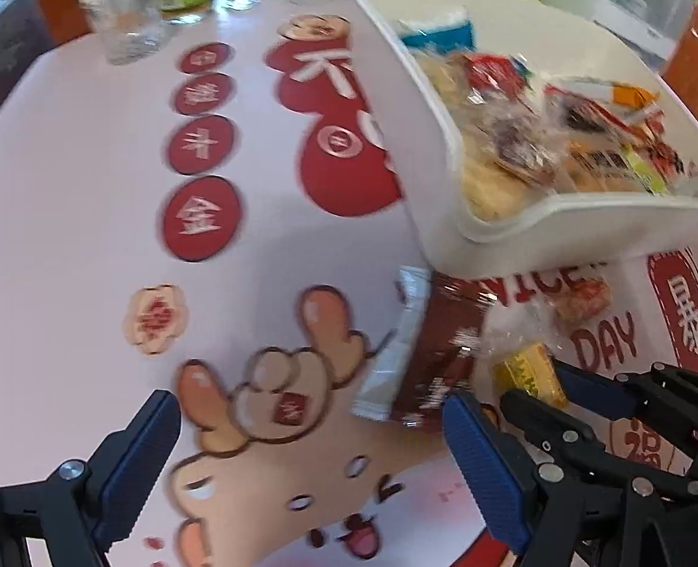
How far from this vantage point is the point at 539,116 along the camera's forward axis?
0.21 metres

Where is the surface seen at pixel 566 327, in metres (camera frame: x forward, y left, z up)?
(0.194, -0.134, -0.025)

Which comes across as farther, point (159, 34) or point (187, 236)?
point (159, 34)

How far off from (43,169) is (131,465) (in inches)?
11.44

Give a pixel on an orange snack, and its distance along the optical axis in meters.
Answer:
(580, 299), 0.182 meters

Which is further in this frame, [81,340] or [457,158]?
[81,340]

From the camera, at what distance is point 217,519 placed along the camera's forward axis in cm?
13.7

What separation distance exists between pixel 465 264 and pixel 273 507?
0.15 m

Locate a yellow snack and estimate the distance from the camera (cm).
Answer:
(532, 373), 15.7 cm

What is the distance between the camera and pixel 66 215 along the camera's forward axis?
7.86 inches

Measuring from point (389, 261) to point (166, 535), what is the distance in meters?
0.19

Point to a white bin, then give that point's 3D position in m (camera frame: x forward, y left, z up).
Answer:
(535, 216), at (0.126, -0.072, 0.026)

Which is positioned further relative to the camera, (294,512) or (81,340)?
(81,340)

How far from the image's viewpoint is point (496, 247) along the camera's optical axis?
15.4 cm

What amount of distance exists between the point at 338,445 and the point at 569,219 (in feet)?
0.48

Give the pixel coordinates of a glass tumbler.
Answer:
(132, 15)

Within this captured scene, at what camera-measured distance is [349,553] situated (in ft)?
0.45

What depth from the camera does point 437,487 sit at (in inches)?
6.02

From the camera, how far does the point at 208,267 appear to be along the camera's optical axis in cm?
19.1

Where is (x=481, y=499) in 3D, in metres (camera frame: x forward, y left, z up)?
(0.080, -0.037, -0.056)

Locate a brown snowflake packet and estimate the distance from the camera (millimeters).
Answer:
(440, 347), 163 millimeters

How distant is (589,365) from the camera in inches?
7.31
